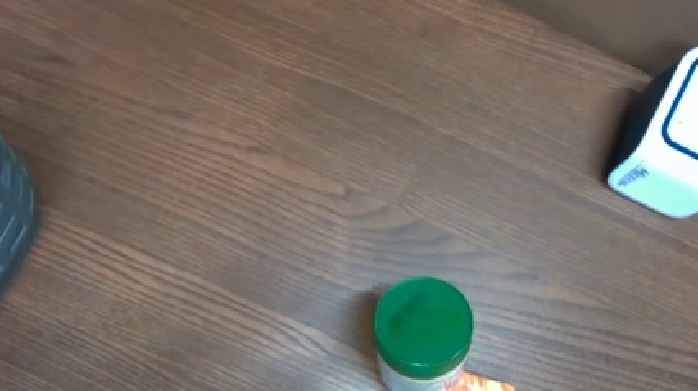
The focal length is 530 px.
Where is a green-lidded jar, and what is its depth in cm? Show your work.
Pixel: (425, 314)
Endpoints: (377, 339), (471, 339)
Size in the image = 471 - 377 = 94 px
Actual size ~ 6.1 cm
Distance from the camera = focal length * actual size / size in the image = 530 * 6.1 / 94 = 34.4 cm
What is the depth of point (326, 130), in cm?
47.0
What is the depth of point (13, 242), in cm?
35.8
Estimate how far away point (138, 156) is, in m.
0.436
